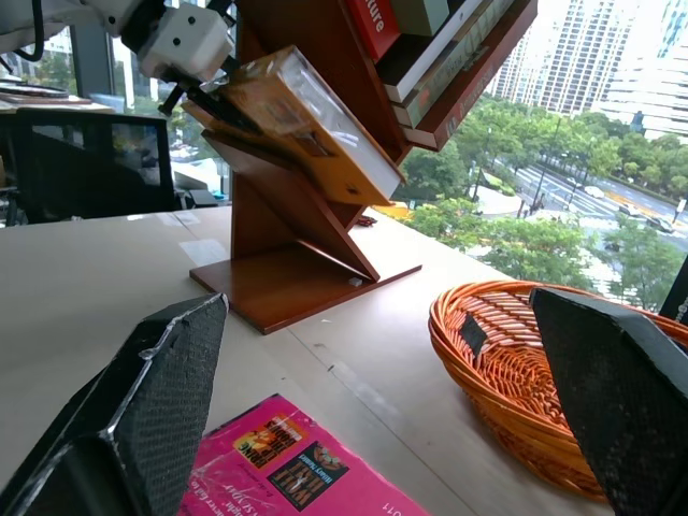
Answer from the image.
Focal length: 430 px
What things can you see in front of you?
I can see a wooden bookshelf holding books, a bright pink book or magazine, an orange wicker basket, a dark screen, part of another robot arm and a window.
Camera distance of point column 271, row 477 in inches?
9.8
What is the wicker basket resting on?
The wicker basket is on the light-coloured table.
20 in: is point column 362, row 423 farther than that from the camera? Return a boolean.
False
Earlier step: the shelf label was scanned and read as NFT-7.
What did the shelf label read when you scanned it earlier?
The shelf label read NFT-7.
Estimate the camera's range to the book at column 306, row 123. (in inches)
13.2
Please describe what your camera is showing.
My two dark gripper fingers are over a pale table with a pink book or magazine, a wicker basket and a slanted wooden bookshelf, while a robot arm reaches toward a book on the shelf and trees, a road and tall buildings show through the window.
